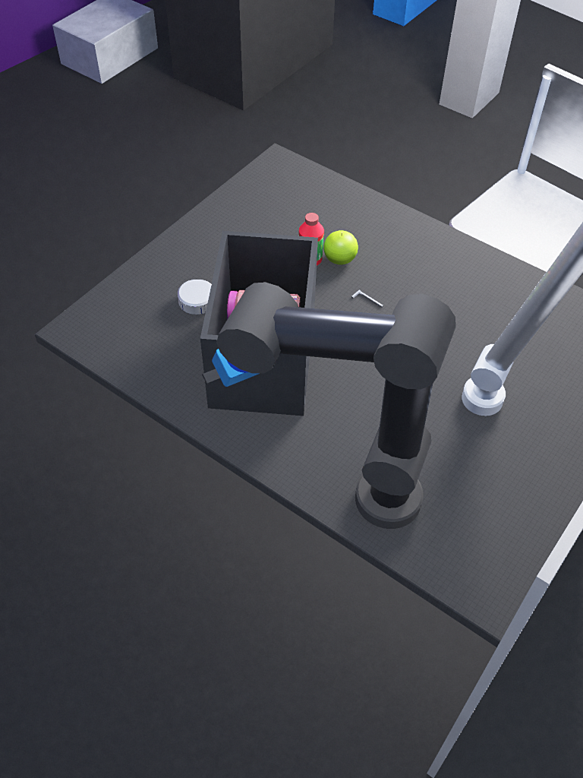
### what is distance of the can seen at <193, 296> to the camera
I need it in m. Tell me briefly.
Approximately 1.89 m.

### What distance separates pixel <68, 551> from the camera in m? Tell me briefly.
Somewhere near 2.50 m.

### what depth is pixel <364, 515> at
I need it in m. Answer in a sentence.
I'd estimate 1.58 m.

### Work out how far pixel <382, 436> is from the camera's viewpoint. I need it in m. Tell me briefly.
About 1.42 m.

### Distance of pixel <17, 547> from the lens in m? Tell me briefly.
Depth: 2.51 m.

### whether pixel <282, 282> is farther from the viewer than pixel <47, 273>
no

